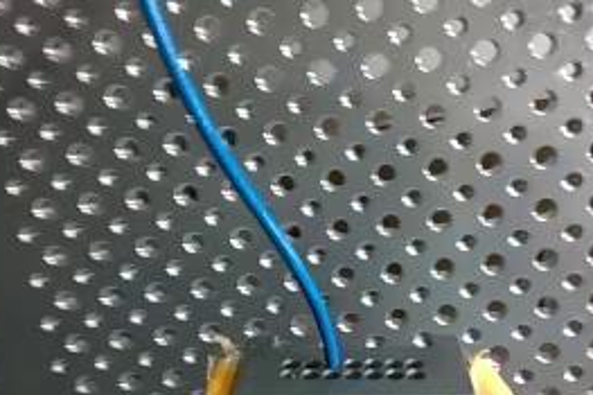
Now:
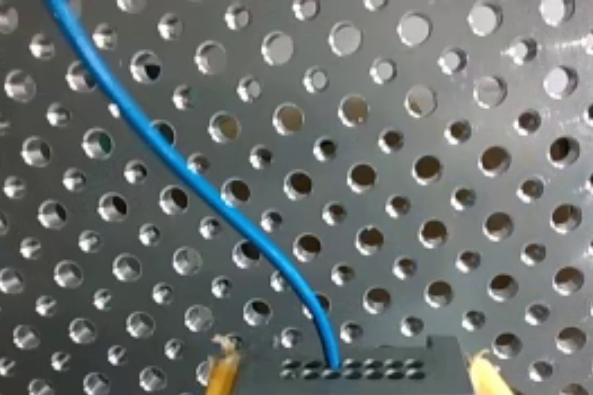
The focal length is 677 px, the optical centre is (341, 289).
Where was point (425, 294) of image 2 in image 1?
[482, 263]
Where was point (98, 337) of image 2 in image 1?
[215, 292]
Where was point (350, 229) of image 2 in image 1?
[424, 209]
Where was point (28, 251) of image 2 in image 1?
[163, 222]
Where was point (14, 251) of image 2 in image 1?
[152, 221]
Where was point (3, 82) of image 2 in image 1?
[152, 86]
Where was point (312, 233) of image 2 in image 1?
[393, 212]
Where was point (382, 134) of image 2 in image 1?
[453, 133]
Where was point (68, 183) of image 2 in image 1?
[199, 168]
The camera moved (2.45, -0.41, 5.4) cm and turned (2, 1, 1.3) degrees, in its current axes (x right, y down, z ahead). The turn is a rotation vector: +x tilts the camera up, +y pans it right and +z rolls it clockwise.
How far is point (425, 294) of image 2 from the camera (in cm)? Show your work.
Match in image 1: (482, 263)
Lens distortion: small
Without the rotation = (482, 263) rotated by (-2, -1, -1.3) degrees = (469, 284)
Disparity in x = 469 - 425 = 44 px
Pixels from centre = 469 - 341 = 128 px
Depth = (focal length * move right - pixels from centre * move ahead) / disparity = (677 * 2.45 - 128 * 5.4) / 44 = (1658.65 - 691.2) / 44 = 967.45 / 44 = 22.0 cm
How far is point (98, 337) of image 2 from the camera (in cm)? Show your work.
Match in image 1: (215, 292)
Lens distortion: small
Without the rotation = (215, 292) rotated by (-2, -1, -1.3) degrees = (203, 319)
Disparity in x = 203 - 98 = 105 px
Pixels from centre = 203 - 341 = -138 px
Depth = (focal length * move right - pixels from centre * move ahead) / disparity = (677 * 2.45 - (-138) * 5.4) / 105 = (1658.65 - (-745.2)) / 105 = 2403.85 / 105 = 22.9 cm
